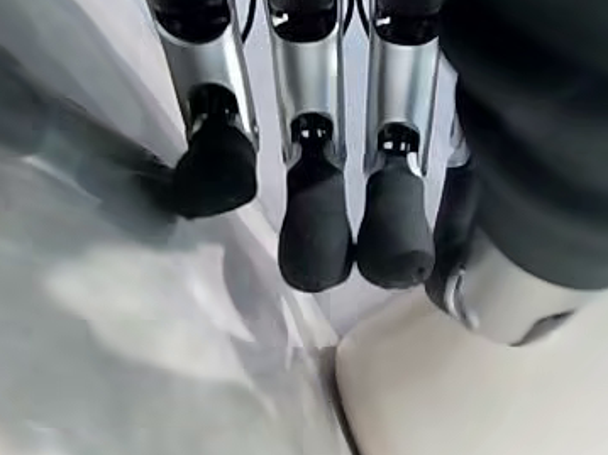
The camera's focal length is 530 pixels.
Please tell me whether the surface at column 585, row 406 or the surface at column 573, row 36 is farther from the camera.
A: the surface at column 573, row 36
B: the surface at column 585, row 406
=> B
what is distance of the surface at column 468, row 71 to the camera
A: 7.0 centimetres
B: 4.4 centimetres
=> A
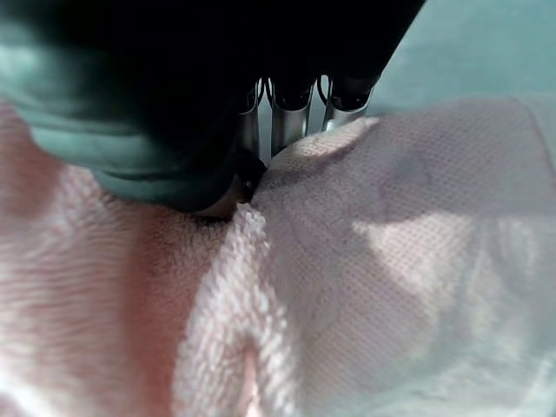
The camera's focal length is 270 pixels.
Please tell me whether the surface at column 541, row 399 or the surface at column 32, row 324 is farther from the camera.
A: the surface at column 32, row 324
B: the surface at column 541, row 399
=> B
what is distance of the surface at column 304, row 307 to the camera
A: 9.0 centimetres
B: 19.4 centimetres
C: 41.7 centimetres
=> A
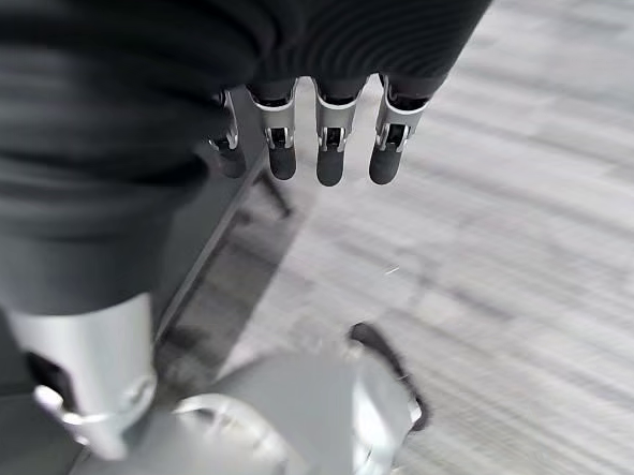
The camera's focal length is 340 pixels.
Please tell me whether the surface at column 585, row 362 or the surface at column 177, row 451 is farther from the camera.
A: the surface at column 177, row 451
B: the surface at column 585, row 362
=> B
what is distance of the surface at column 587, row 226 to the camera
A: 28.9 centimetres
B: 124.2 centimetres
C: 59.9 centimetres
D: 257.6 centimetres
=> C
